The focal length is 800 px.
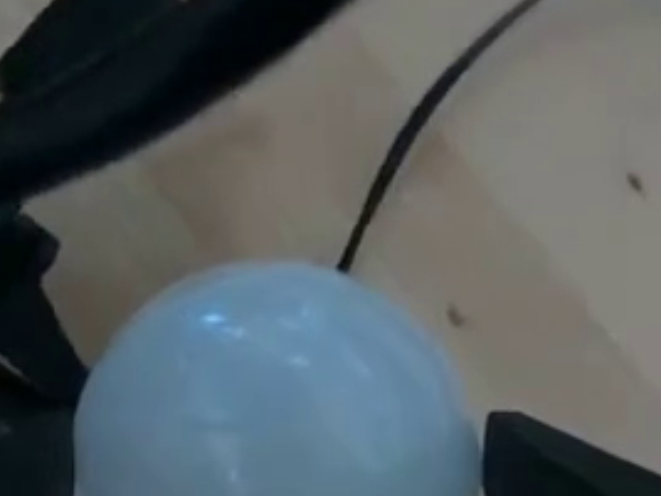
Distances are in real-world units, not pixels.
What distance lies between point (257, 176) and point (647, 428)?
138 millimetres

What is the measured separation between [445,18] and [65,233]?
142 millimetres

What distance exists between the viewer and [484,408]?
245 millimetres

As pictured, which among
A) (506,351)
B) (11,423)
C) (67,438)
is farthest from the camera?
(506,351)

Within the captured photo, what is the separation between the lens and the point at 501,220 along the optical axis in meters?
0.259

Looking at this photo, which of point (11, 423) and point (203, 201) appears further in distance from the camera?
point (203, 201)

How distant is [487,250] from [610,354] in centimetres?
4.7

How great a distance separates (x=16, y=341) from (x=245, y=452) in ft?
0.331

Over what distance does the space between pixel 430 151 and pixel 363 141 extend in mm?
21

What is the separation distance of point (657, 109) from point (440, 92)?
0.217 feet

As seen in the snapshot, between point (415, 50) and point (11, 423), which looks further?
point (415, 50)

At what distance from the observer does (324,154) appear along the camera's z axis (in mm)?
262

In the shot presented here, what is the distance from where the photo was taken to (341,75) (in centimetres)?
26.9

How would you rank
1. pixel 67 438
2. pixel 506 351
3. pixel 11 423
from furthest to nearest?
pixel 506 351
pixel 11 423
pixel 67 438

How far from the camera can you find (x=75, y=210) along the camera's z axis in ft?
0.834

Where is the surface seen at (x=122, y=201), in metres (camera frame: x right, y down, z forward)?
(-0.068, -0.015, 0.255)

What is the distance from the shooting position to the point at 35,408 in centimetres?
19.5

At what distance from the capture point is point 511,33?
0.898 feet

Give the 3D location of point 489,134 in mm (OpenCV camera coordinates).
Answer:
(48, -35, 265)

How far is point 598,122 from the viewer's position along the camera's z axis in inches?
10.54

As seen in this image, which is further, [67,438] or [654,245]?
[654,245]

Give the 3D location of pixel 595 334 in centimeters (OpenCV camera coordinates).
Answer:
(7.7, 2.6, 25.1)

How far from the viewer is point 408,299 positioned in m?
0.252
